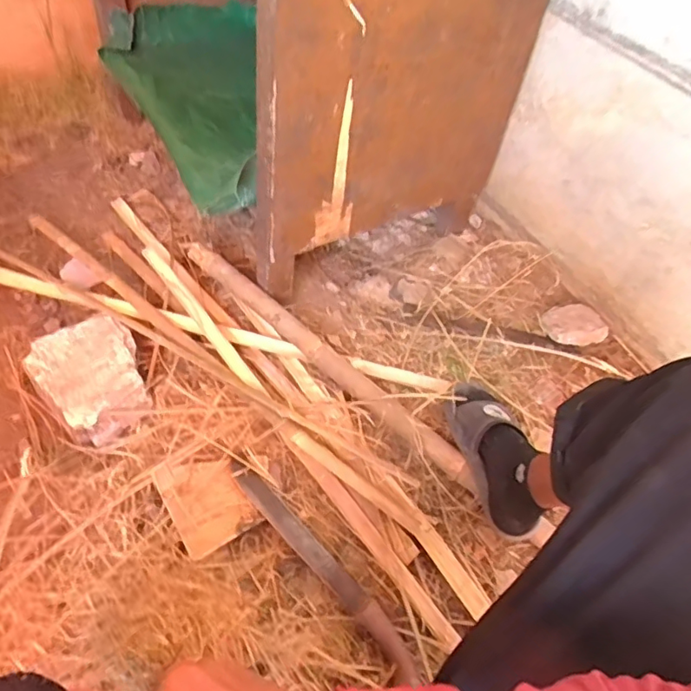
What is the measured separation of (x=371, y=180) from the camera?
0.986m

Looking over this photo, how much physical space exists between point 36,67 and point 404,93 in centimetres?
113.6

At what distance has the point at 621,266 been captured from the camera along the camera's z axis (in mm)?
1045

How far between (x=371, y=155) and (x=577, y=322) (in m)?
0.512

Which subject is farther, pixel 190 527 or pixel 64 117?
pixel 64 117

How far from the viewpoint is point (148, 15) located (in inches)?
52.57

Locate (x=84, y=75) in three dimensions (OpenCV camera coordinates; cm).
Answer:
(-69.7, -72.3, 150.6)

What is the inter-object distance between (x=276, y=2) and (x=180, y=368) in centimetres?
58.9

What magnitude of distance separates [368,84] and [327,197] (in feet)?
0.623

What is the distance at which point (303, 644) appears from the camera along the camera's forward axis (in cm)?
73.6

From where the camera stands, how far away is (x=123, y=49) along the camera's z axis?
130.8 centimetres

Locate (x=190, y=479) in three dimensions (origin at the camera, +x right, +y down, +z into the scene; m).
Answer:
(-0.235, 0.204, 0.856)

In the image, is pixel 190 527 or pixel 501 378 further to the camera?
pixel 501 378

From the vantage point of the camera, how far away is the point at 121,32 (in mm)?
1307

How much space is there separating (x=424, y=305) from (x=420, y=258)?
0.140m

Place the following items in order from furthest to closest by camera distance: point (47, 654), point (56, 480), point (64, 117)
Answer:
point (64, 117) > point (56, 480) > point (47, 654)

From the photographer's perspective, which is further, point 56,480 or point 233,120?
point 233,120

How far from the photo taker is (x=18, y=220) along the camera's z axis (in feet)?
3.941

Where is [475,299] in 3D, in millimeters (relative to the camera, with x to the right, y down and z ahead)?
(268, -94, 1164)

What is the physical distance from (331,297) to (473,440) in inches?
17.16

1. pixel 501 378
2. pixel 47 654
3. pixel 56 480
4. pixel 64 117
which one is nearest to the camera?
pixel 47 654

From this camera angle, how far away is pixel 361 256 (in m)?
1.287

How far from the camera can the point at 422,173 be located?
106.6 centimetres
